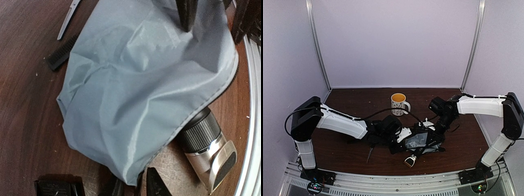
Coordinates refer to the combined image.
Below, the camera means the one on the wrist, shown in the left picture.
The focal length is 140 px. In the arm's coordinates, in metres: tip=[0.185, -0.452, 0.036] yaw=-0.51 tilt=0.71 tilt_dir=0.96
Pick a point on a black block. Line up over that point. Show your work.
Black block: pixel (55, 187)
Going straight down, the gripper lands at: (136, 173)
Gap right in the picture ≈ -0.073 m
Gap up in the picture ≈ -0.025 m
Picture right, in the arm's axes = (cos(yaw), sin(yaw)) = (cos(-0.51), sin(-0.51)) = (0.873, -0.488)
Picture up, in the arm's axes = (-sin(yaw), cos(yaw)) = (0.488, 0.873)
Move = gap right × picture right + gap up × picture up = -0.073 × (0.873, -0.488) + (-0.025) × (0.488, 0.873) = (-0.076, 0.014) m
Goal = tip + move = (0.185, -0.452) + (-0.076, 0.014) = (0.109, -0.438) m
Distance to move = √((-0.076)² + 0.014²) = 0.077 m
Lined up before moving (within 0.02 m)? 0.077 ≥ 0.02, so no
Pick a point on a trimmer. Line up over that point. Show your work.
Trimmer: pixel (207, 149)
Going straight down, the gripper lands at: (136, 173)
Gap right in the picture ≈ 0.059 m
Gap up in the picture ≈ 0.016 m
Picture right, in the arm's axes = (cos(yaw), sin(yaw)) = (cos(-0.51), sin(-0.51)) = (0.873, -0.488)
Picture up, in the arm's axes = (-sin(yaw), cos(yaw)) = (0.488, 0.873)
Move = gap right × picture right + gap up × picture up = 0.059 × (0.873, -0.488) + 0.016 × (0.488, 0.873) = (0.059, -0.015) m
Goal = tip + move = (0.185, -0.452) + (0.059, -0.015) = (0.244, -0.467) m
Distance to move = √(0.059² + (-0.015)²) = 0.061 m
Lined up before moving (within 0.02 m)? 0.061 ≥ 0.02, so no
